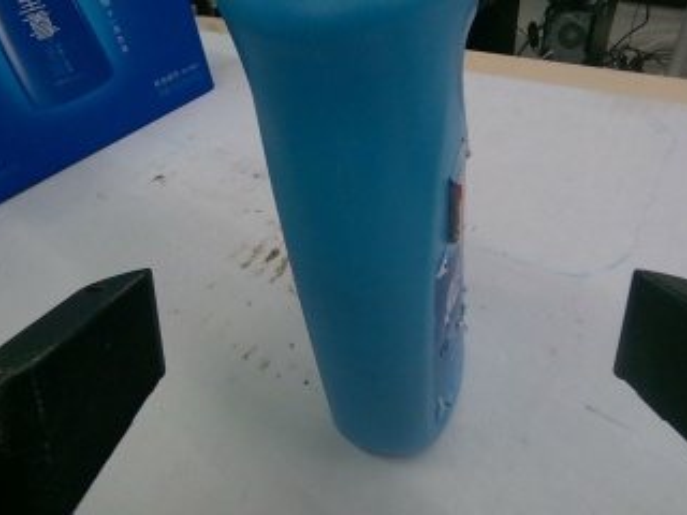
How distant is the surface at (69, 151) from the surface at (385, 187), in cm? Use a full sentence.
From the surface at (385, 187) to the surface at (69, 151) it is 36.1 centimeters.
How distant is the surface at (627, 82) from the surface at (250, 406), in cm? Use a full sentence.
From the surface at (250, 406) to the surface at (627, 82) it is 38.7 centimeters.
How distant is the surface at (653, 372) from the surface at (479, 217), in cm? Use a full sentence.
From the surface at (479, 217) to the surface at (653, 372) it is 18.3 centimeters.
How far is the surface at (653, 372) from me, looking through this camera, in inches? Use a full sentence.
Along the camera's viewing axis, the surface at (653, 372) is 3.4 inches out.
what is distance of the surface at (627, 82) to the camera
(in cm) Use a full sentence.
The surface at (627, 82) appears at a camera distance of 37.8 centimeters.
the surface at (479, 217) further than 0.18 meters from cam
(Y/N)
Y
